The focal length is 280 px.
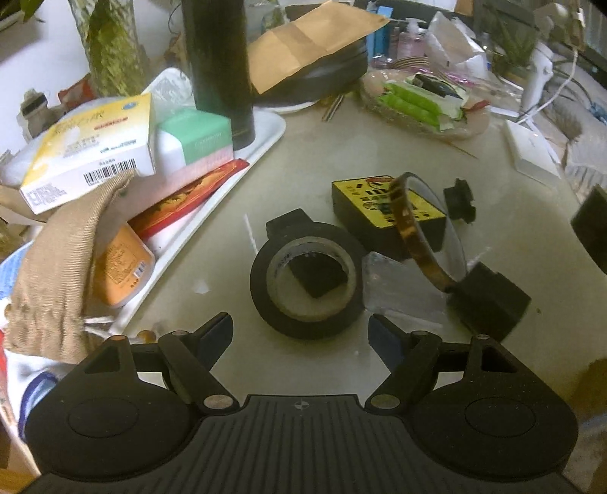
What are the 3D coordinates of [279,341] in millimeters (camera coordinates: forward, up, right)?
(168, -54, -13)

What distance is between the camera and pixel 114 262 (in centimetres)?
14.6

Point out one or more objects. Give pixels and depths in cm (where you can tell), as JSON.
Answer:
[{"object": "thin amber tape ring", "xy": [417, 236]}, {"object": "black block", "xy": [487, 296], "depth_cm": 14.0}, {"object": "yellow-and-black box", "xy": [386, 212]}, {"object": "tan pouch", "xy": [57, 266]}, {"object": "black plug", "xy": [459, 200], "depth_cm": 20.8}, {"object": "white tray", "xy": [265, 140], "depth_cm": 28.8}]

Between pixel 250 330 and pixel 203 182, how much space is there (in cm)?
14.6

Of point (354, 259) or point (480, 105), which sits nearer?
point (354, 259)

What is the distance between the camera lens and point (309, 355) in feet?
0.533

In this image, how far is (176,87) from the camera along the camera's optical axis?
0.792 feet

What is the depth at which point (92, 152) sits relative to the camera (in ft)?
0.480

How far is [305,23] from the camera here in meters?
0.303

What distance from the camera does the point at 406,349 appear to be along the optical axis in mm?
100

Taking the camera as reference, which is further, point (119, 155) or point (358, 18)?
point (358, 18)

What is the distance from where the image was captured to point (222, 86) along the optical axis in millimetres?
241

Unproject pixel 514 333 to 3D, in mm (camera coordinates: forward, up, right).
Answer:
(159, -60, 159)

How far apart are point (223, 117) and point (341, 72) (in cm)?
20.4

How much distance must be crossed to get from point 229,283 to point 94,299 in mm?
96

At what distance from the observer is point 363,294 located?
148 millimetres

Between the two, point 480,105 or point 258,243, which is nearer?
point 258,243

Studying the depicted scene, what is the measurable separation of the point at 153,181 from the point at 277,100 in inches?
8.96
